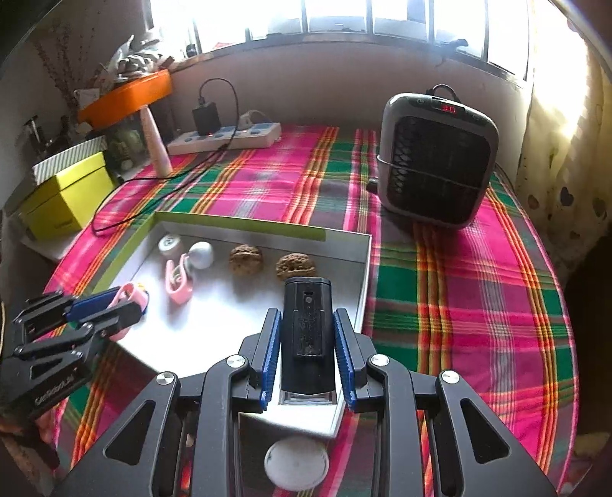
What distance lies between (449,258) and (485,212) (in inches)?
5.00

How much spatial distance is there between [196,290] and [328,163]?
0.26 m

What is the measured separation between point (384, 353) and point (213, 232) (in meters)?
0.19

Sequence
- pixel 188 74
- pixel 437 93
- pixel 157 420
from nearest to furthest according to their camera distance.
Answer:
pixel 157 420 → pixel 437 93 → pixel 188 74

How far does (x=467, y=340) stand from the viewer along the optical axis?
0.483ft

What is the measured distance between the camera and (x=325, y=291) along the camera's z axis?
11.8cm

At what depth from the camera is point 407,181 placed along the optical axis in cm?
20.8

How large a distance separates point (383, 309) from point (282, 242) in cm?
10.5

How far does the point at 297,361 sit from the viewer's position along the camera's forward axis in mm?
97

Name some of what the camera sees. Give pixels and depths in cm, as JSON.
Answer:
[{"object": "heater", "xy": [436, 161], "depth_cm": 18.0}]

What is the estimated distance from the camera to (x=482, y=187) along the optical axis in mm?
172

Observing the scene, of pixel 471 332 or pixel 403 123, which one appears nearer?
pixel 471 332

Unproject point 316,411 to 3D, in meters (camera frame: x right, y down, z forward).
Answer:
(0.007, 0.106, 0.127)

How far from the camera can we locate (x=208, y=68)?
42.7 cm

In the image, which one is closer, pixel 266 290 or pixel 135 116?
pixel 266 290

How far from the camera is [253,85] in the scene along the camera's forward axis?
17.88 inches

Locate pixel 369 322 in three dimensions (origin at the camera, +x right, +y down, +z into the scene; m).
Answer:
(0.048, 0.057, 0.170)

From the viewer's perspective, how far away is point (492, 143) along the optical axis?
14.4 cm
